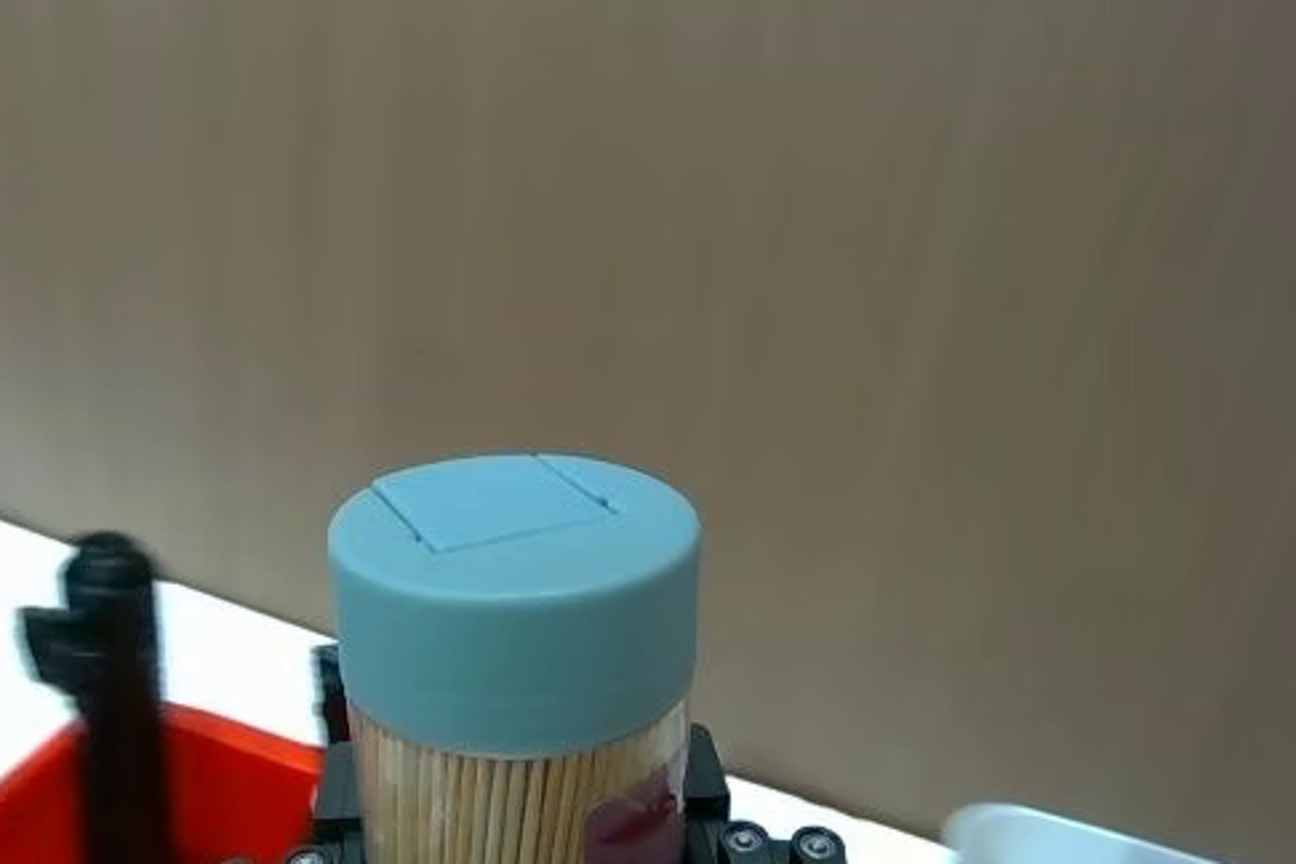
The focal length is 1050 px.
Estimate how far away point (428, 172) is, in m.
0.501
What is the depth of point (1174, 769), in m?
0.450
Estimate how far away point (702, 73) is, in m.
0.433
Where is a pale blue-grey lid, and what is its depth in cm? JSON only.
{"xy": [513, 590], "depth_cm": 10.9}
